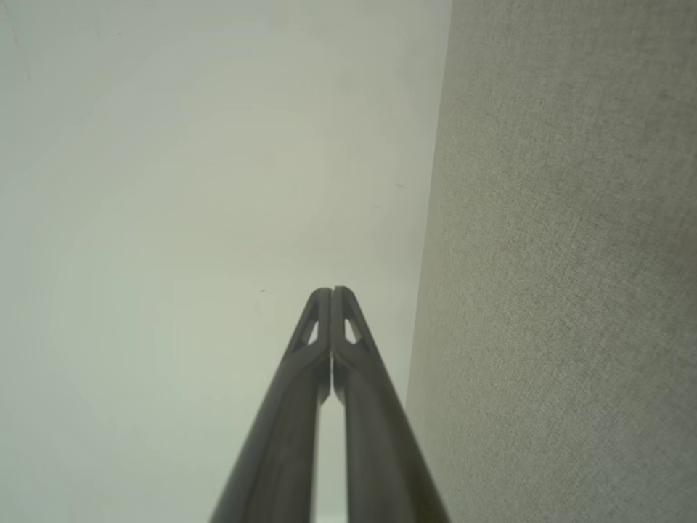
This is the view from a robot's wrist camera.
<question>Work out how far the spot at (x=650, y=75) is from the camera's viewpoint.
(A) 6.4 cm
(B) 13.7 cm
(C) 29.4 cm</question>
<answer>B</answer>
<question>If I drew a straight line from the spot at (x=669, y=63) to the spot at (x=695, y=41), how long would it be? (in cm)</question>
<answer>1.0 cm.</answer>
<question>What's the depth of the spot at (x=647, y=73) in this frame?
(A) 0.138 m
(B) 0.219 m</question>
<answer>A</answer>
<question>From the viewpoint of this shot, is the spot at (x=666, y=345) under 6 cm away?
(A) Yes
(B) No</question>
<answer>B</answer>
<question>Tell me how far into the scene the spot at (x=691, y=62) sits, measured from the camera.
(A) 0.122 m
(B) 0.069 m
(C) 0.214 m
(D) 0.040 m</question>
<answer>A</answer>
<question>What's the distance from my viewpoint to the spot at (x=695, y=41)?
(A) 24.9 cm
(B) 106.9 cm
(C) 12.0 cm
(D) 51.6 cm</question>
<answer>C</answer>
